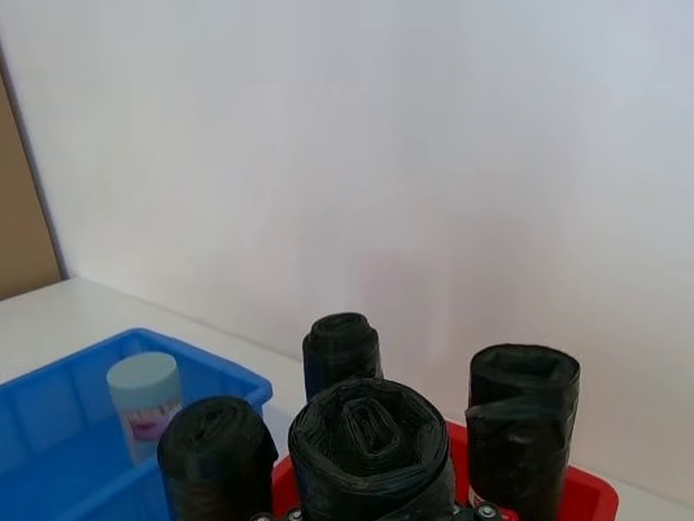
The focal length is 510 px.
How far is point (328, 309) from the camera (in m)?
0.501
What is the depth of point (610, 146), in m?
0.309
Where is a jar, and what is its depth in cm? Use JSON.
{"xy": [144, 396], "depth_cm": 36.4}
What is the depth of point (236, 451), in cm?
18.1
